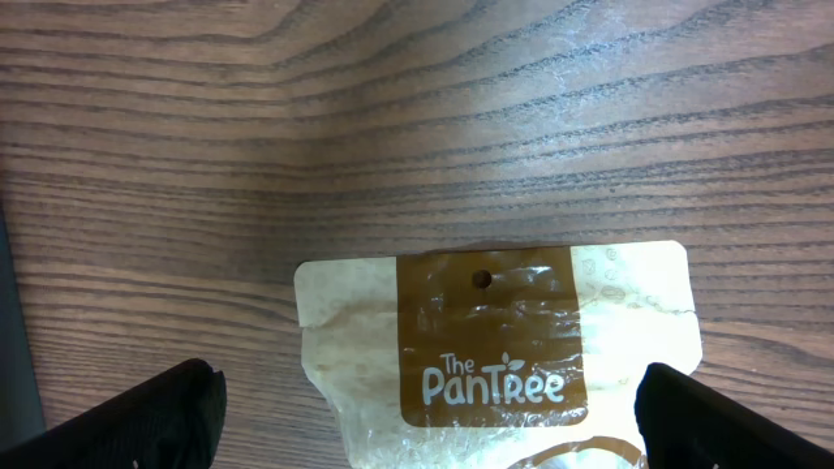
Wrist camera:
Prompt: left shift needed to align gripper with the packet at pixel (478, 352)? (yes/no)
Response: No.

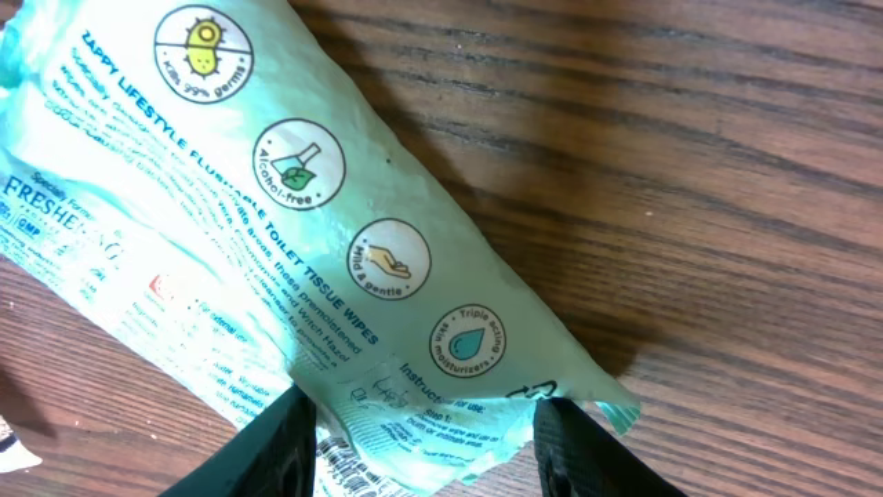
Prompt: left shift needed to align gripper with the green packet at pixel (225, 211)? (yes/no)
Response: Yes.

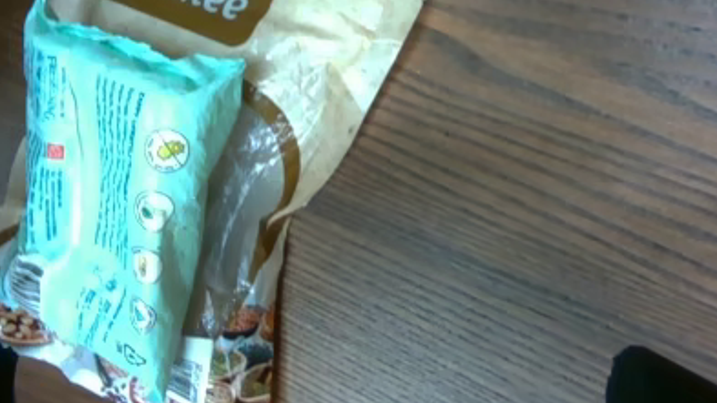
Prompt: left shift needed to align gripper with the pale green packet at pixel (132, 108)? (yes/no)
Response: Yes.

